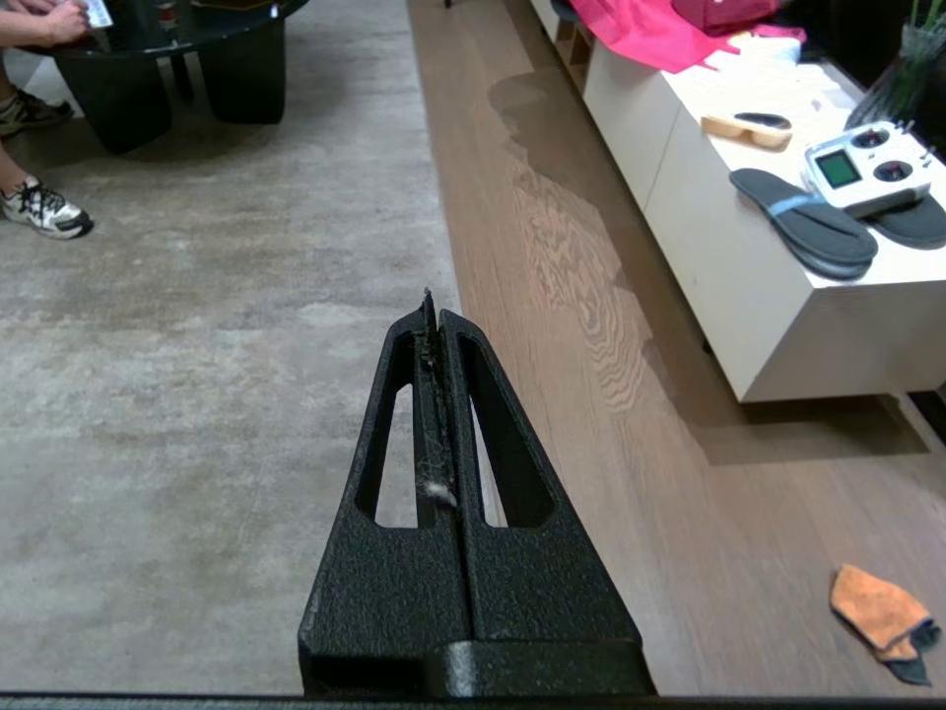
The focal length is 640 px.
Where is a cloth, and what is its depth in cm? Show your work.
Position in the image: (884, 612)
Edge pixels: (868, 642), (913, 597)
Size in pixels = √((913 − 868)² + (642 − 597)²) = 64 px
Actual size ≈ 10.3 cm
Depth = focal length × actual size / size in pixels = 640 × 10.3 / 64 = 103.0 cm
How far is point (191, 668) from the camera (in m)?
1.020
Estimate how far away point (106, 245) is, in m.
1.701
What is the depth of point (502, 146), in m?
1.955
